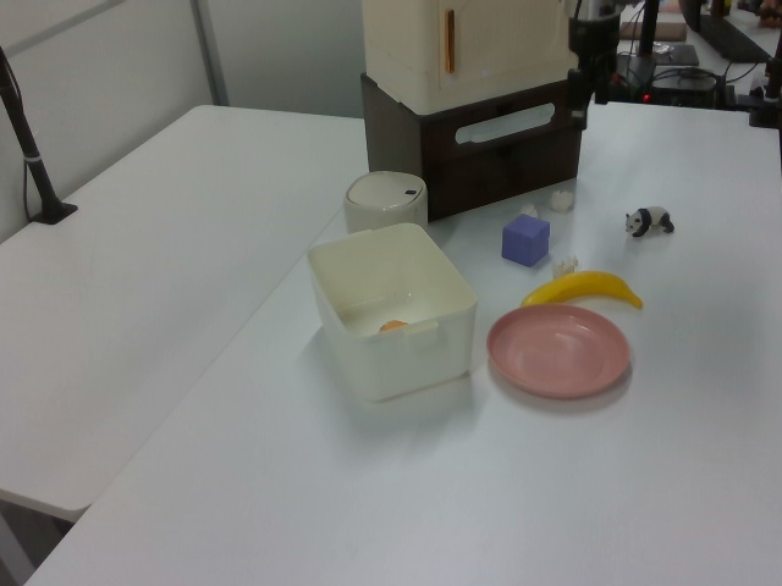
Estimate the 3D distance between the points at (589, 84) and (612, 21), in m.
0.098
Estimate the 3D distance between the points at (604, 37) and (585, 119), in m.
0.126
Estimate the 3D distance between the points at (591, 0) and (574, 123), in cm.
18.9
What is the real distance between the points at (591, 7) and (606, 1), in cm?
2.1
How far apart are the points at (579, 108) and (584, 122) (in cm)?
4.4
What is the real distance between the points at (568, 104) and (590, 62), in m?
0.067
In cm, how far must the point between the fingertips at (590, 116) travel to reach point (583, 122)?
5.1
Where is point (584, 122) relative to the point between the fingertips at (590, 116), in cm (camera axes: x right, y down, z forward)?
-2.1, 2.0, -4.3
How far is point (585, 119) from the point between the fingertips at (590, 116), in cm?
5.4
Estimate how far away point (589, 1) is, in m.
1.057
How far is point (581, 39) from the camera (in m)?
1.104
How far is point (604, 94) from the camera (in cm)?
122.3
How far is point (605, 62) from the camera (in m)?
1.152
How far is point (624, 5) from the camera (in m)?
0.964
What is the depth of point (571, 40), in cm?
112.3
